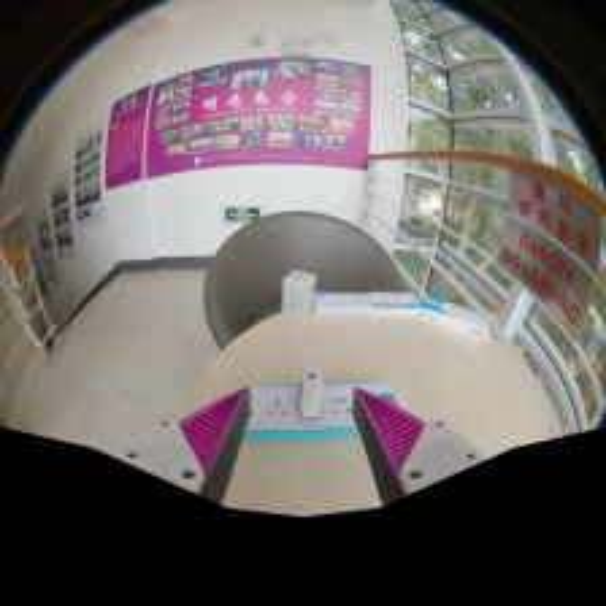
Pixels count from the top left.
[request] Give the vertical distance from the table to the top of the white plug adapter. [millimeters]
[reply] 76 millimetres
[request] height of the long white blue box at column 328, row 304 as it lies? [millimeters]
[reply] 21 millimetres
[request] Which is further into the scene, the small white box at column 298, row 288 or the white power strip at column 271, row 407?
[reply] The small white box
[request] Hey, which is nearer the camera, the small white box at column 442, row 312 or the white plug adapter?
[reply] The white plug adapter
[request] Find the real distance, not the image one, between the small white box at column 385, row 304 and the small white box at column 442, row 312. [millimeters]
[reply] 124 millimetres
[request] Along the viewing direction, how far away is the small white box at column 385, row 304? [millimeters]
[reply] 439 millimetres
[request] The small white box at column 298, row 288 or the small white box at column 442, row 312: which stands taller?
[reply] The small white box at column 298, row 288
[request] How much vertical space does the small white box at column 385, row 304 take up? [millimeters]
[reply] 22 millimetres
